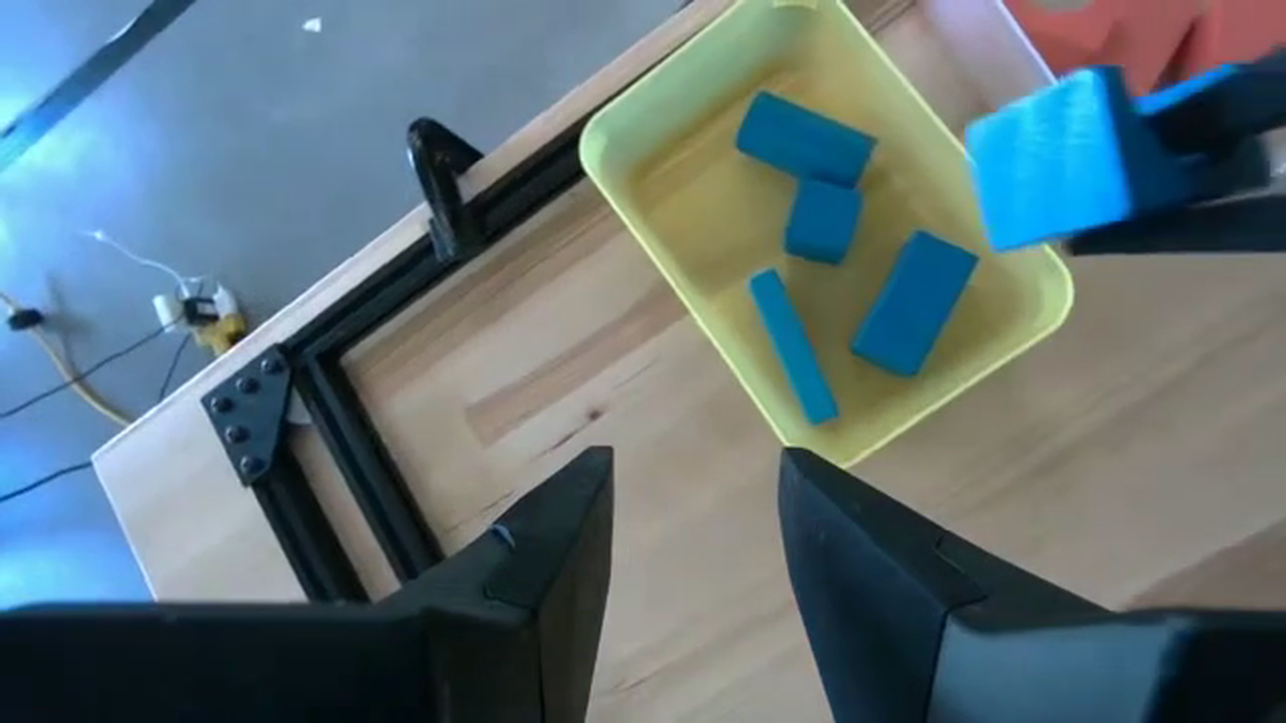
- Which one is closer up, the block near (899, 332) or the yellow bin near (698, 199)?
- The block.
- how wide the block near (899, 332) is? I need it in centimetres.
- 3.0 cm.
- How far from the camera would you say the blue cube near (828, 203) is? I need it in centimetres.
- 29.6 cm.
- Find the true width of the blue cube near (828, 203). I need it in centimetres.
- 3.0 cm.
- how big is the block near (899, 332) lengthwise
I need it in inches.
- 2.3 in.
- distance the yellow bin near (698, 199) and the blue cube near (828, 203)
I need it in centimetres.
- 6.9 cm.
